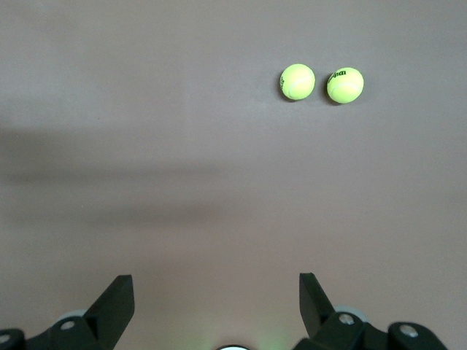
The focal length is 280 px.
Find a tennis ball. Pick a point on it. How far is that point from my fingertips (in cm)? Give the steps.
Where the fingertips would meet: at (216, 278), depth ≈ 16.4 cm
Tennis ball: at (297, 78), depth ≈ 53.0 cm
Forward = object depth − fingertip depth = 53.0 − 16.4 = 36.6 cm
Right of the fingertips ≈ 12.8 cm
Down from the fingertips ≈ -24.4 cm
Straight-line distance = √(forward² + right² + down²) = √(36.6² + 12.8² + (-24.4)²) = 45.8 cm
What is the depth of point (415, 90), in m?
0.589
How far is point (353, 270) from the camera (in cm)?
66.6
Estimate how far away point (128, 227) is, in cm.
65.4
